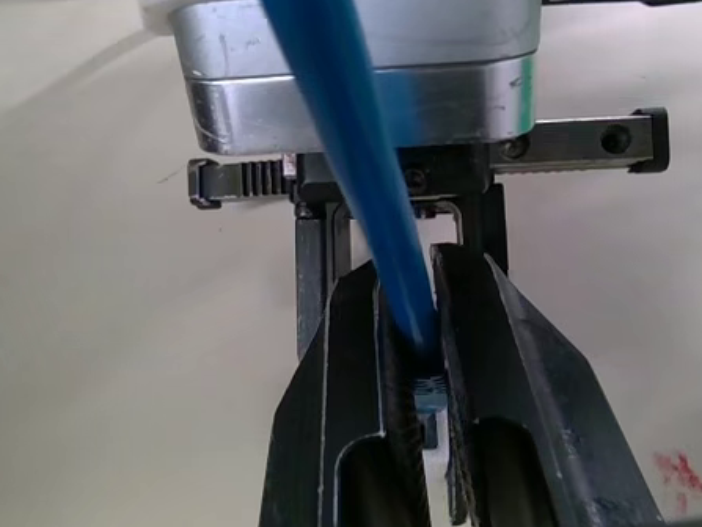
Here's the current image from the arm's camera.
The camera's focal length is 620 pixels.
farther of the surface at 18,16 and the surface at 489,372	The surface at 18,16
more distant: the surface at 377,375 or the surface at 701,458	The surface at 701,458
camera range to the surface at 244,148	3.3 in
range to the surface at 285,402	2.8 in
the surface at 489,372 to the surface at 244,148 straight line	1.7 in
